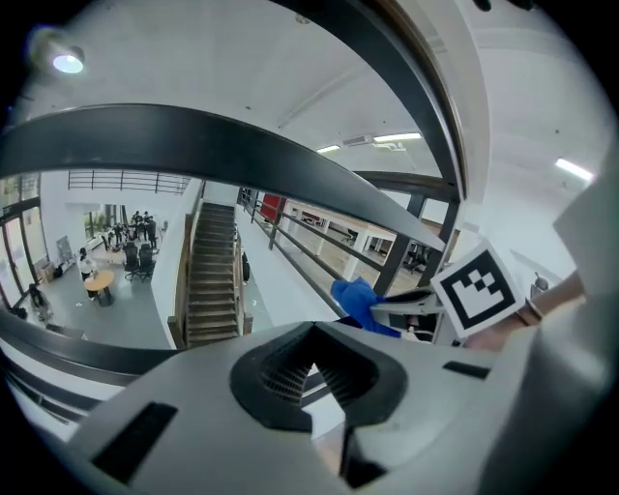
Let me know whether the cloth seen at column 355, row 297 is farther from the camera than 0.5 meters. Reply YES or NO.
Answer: NO
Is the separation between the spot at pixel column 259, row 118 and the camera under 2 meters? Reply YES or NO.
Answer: NO
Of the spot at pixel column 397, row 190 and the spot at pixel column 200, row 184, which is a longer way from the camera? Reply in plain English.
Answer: The spot at pixel column 200, row 184 is farther.
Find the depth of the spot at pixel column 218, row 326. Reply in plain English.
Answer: It's 2.92 meters away.
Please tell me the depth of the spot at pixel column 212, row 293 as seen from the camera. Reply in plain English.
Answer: Around 3.25 meters.
